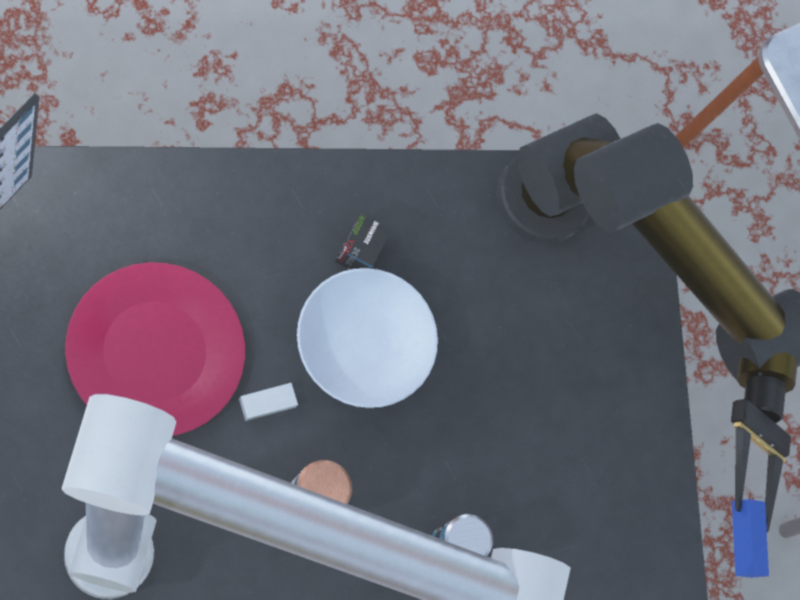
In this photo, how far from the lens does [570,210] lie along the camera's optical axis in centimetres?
288.8

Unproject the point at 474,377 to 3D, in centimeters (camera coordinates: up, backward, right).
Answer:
(-11.0, -283.2, 10.6)

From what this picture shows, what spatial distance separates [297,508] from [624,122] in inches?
72.25

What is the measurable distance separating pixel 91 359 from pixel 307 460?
0.327m

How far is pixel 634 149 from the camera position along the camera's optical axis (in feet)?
8.447

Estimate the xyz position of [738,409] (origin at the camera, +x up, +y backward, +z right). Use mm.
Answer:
(-152, -2757, 469)

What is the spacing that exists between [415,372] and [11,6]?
1184mm

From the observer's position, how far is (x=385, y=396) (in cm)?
277.2

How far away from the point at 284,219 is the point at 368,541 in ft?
2.832

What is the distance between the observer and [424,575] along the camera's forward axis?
6.864 ft

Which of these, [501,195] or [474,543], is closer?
[474,543]

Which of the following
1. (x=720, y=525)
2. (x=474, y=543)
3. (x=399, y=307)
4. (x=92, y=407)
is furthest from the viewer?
(x=720, y=525)

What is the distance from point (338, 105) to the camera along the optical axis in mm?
3589

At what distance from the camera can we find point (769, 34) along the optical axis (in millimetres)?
3807

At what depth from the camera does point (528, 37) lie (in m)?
3.701

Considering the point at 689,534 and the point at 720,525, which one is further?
the point at 720,525

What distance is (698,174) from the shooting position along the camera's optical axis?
370.3 cm
